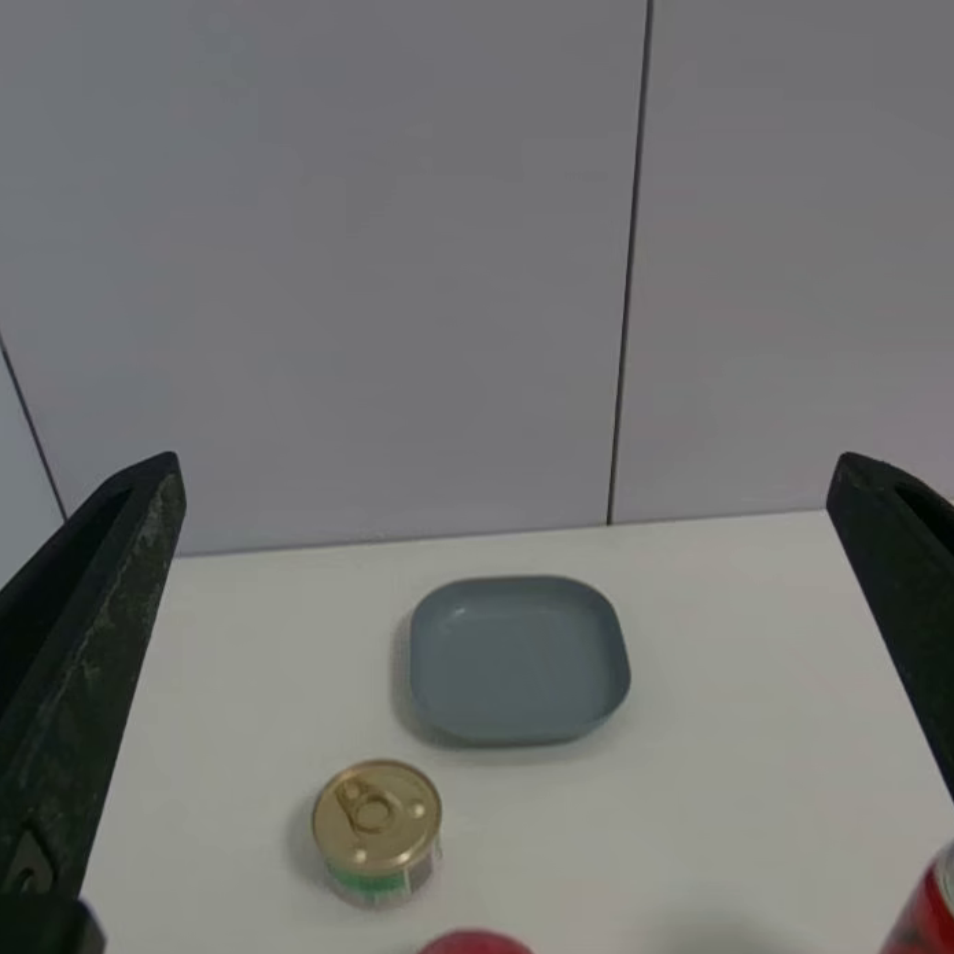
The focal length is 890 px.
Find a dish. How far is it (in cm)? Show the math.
Location: (516, 658)
Edges: (404, 667), (626, 655)
Size in pixels = √((626 − 404)² + (667 − 655)²) = 222 px
Physical size ≈ 13.7 cm
Distance from the camera = focal length × physical size / size in pixels = 890 × 13.7 / 222 = 54.9 cm
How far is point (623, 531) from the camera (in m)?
0.665
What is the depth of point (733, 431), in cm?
62.2
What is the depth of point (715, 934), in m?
0.418
